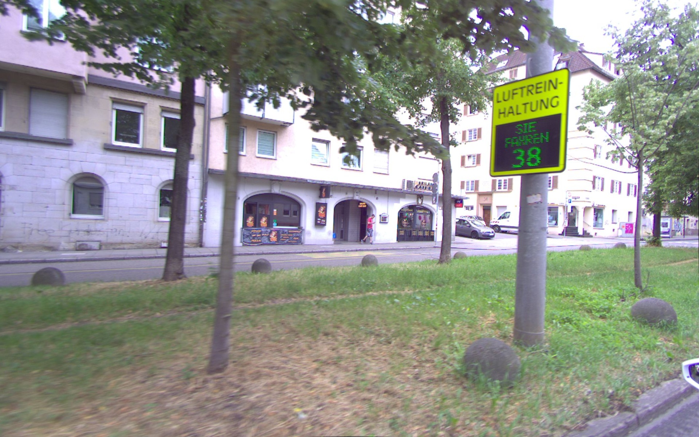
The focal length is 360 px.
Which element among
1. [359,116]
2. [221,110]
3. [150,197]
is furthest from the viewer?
[150,197]

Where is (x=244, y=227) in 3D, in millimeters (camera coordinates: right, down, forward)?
(-5341, 289, 17751)

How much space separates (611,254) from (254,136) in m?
15.6

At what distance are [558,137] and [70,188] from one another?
17.4m

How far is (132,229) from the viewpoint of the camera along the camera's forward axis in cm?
1533

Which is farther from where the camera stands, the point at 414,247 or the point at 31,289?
the point at 414,247

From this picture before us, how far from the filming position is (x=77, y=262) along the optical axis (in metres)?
11.0

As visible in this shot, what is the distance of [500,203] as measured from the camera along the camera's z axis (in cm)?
4081

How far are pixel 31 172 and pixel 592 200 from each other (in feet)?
138

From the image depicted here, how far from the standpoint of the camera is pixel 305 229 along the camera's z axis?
63.9ft

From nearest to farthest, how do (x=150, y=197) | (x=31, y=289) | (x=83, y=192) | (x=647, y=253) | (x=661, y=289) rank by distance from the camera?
1. (x=31, y=289)
2. (x=661, y=289)
3. (x=647, y=253)
4. (x=150, y=197)
5. (x=83, y=192)

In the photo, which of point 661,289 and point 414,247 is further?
point 414,247

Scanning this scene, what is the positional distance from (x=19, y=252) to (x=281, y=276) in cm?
1083

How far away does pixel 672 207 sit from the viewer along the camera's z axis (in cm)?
1630

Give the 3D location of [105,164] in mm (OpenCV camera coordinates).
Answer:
(-10155, -2262, 14749)

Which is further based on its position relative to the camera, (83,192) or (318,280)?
(83,192)

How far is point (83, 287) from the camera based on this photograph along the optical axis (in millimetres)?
5916

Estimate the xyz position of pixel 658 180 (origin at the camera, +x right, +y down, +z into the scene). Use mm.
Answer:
(13604, -1757, 15910)

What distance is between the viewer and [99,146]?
48.0 ft

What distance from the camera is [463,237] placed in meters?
24.5

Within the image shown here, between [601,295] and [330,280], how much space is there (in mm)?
4610

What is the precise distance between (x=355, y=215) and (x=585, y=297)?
17941 mm

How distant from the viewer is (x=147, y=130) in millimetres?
15452
